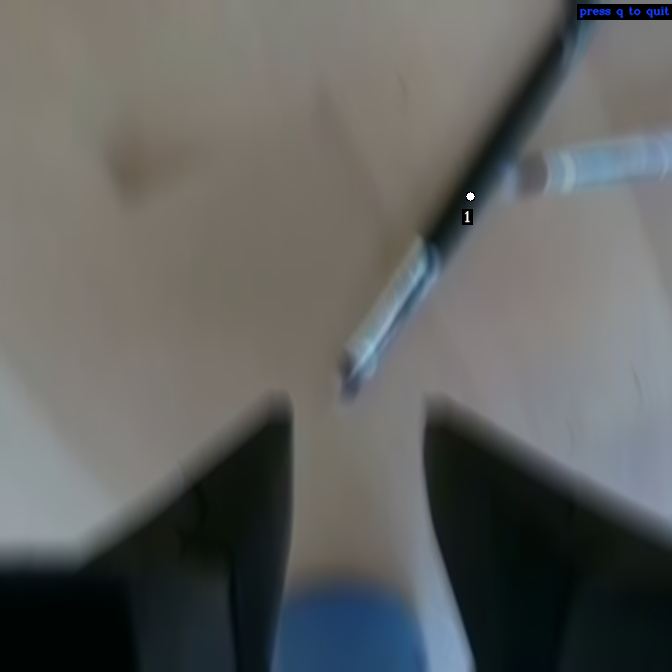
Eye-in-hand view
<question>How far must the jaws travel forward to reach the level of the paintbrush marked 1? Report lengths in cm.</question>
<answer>3.0 cm</answer>
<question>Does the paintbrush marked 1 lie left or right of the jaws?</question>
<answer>Right</answer>
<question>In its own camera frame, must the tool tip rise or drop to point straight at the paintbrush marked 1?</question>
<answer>Up</answer>
